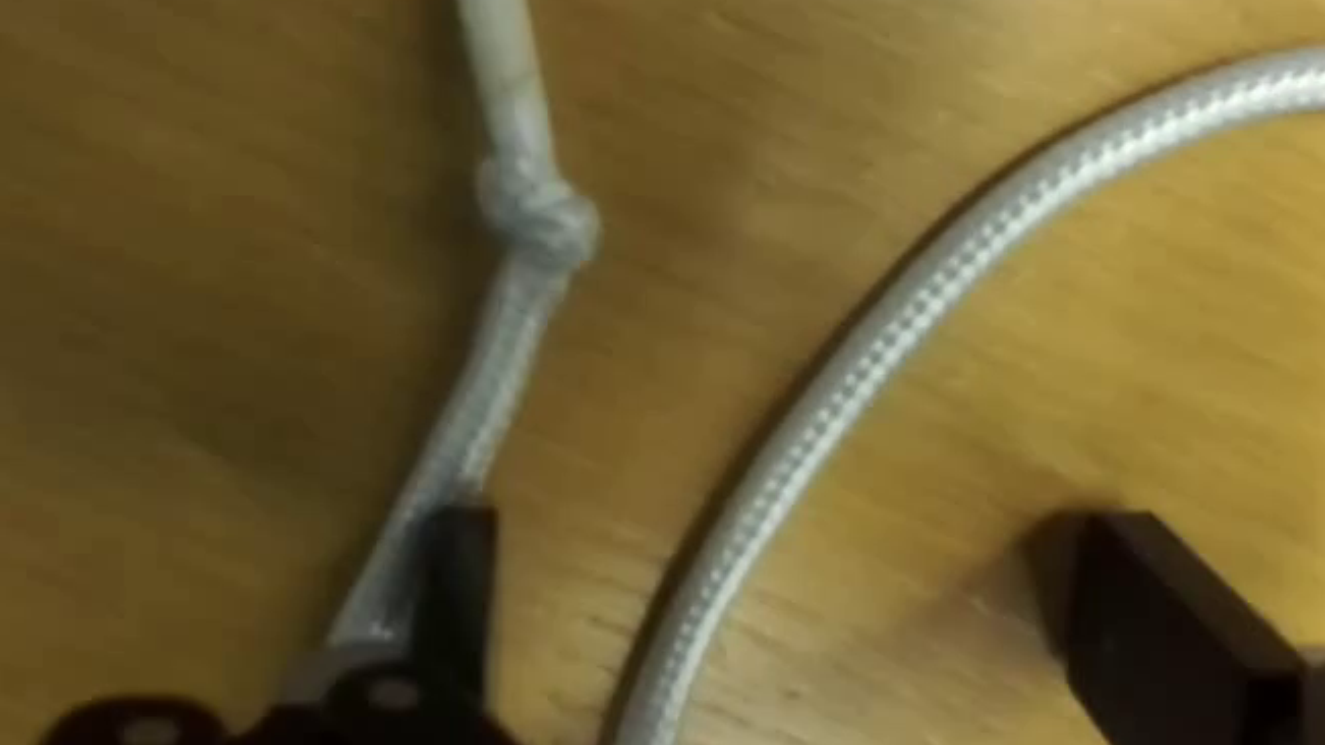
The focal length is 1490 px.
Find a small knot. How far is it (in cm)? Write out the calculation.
Pixel: (538, 208)
Opposite edges: (483, 164), (586, 260)
Size in pixels = √((586 − 483)² + (260 − 164)²) = 141 px
Actual size ≈ 1.5 cm
Depth = focal length × actual size / size in pixels = 1490 × 1.5 / 141 = 15.9 cm
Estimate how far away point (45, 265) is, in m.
0.16
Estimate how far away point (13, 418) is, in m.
0.16
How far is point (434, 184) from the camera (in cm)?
15.6
